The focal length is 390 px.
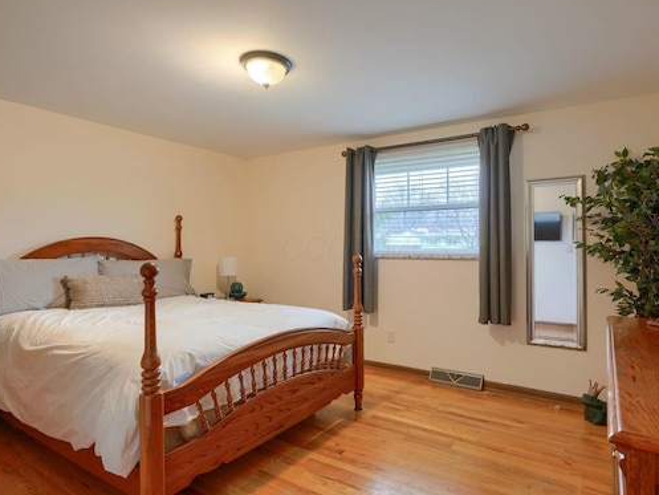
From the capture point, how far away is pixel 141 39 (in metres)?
2.22

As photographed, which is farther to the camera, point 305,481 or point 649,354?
point 305,481

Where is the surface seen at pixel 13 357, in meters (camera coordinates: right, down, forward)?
(-1.82, 0.64, 2.44)

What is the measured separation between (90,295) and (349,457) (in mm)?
2291

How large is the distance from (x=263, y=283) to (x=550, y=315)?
128 inches

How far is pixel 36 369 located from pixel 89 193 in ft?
6.37

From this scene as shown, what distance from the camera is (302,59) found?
2365 mm

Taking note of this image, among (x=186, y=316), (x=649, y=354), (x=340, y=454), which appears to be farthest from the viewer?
(x=186, y=316)

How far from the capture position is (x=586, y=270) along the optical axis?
9.35 ft

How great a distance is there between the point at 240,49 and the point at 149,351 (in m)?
1.70

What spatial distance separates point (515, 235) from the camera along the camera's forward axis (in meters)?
3.16

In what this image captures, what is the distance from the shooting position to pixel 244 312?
288 centimetres

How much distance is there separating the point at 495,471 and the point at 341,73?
8.44 ft

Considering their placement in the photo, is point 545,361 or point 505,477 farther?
point 545,361

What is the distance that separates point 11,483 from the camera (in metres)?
2.19

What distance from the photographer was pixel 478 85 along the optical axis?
2633 mm

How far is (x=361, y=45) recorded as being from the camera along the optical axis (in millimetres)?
2183

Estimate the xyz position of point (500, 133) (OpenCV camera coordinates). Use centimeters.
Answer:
(144, -95, 311)

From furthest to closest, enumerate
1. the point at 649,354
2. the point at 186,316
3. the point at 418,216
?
the point at 418,216 → the point at 186,316 → the point at 649,354

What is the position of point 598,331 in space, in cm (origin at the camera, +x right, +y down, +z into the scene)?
(209, 65, 281)

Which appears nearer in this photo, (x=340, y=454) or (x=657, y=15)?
(x=657, y=15)

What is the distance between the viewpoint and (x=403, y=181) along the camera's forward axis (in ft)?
12.5

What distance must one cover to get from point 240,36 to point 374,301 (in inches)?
103
